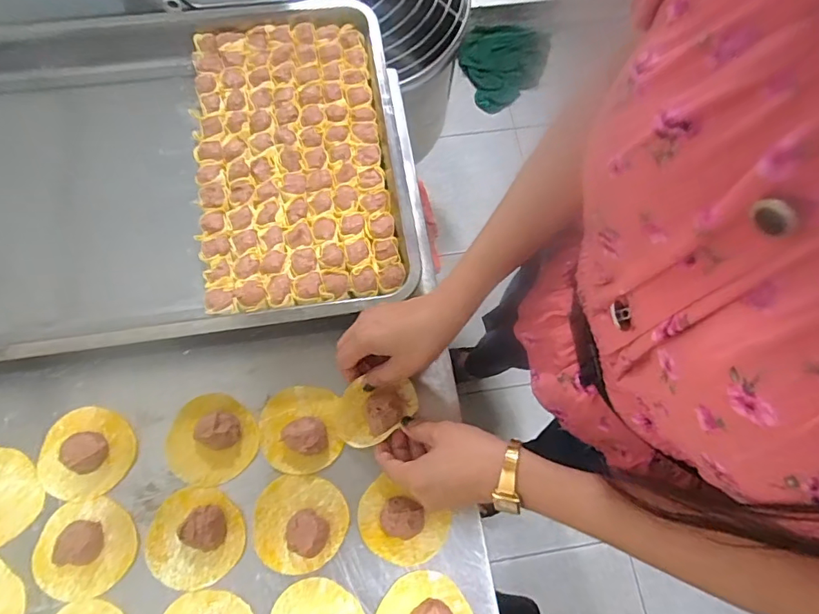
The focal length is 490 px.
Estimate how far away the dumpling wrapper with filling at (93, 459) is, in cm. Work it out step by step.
Edges: (38, 454), (137, 454)
True size ≈ 9.0 cm
Size in pixels = 137 - 38 = 99 px
Depth = focal length × true size / size in pixels = 490 × 9.0 / 99 = 44.5 cm
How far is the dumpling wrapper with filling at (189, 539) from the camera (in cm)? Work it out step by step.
Edges: (193, 486), (193, 590)
True size ≈ 9.1 cm
Size in pixels = 590 - 486 = 104 px
Depth = focal length × true size / size in pixels = 490 × 9.1 / 104 = 42.9 cm
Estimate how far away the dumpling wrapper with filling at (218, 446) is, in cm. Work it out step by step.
Edges: (212, 393), (212, 487)
True size ≈ 8.6 cm
Size in pixels = 487 - 393 = 94 px
Depth = focal length × true size / size in pixels = 490 × 8.6 / 94 = 44.8 cm
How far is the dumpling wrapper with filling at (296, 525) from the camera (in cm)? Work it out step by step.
Edges: (301, 475), (301, 575)
True size ≈ 8.8 cm
Size in pixels = 575 - 475 = 100 px
Depth = focal length × true size / size in pixels = 490 × 8.8 / 100 = 43.1 cm
